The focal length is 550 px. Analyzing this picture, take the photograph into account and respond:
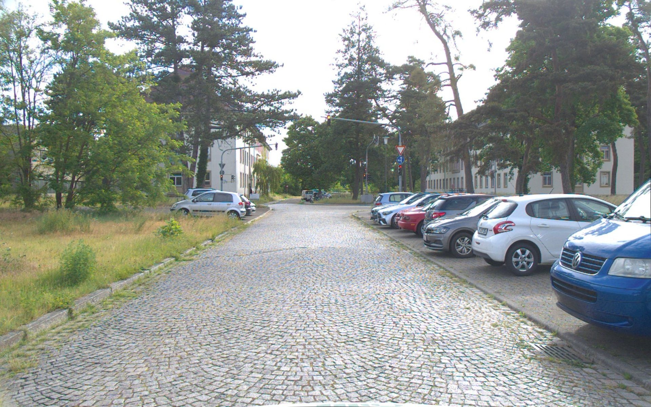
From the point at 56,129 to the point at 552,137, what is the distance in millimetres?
23366

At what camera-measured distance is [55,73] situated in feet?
91.7

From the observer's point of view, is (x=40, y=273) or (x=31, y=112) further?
(x=31, y=112)

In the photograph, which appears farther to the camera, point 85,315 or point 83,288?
point 83,288

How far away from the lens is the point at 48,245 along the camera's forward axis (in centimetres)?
1483

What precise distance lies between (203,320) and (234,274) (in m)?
3.81

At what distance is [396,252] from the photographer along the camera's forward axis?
14.3 meters

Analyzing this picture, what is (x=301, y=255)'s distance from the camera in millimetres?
12988

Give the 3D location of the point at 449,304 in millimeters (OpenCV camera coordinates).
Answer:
(1642, 1377, 7610)

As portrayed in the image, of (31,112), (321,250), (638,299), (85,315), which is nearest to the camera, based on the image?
(638,299)

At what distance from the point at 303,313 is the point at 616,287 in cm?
353

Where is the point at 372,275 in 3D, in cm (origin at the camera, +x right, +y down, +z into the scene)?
(78, 133, 1021)

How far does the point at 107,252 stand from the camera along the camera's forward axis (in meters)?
11.8

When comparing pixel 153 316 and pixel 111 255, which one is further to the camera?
pixel 111 255

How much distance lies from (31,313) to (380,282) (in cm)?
523

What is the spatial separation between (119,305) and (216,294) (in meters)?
1.38

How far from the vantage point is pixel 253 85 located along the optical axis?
50149 mm

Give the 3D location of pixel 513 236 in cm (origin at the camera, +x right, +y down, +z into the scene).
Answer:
(349, 66, 1046)

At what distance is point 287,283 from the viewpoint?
359 inches

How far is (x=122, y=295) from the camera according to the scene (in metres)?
8.65

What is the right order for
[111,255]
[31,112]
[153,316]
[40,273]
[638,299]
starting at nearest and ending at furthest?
[638,299], [153,316], [40,273], [111,255], [31,112]

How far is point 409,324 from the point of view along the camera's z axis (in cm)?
642

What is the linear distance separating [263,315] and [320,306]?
2.91 ft
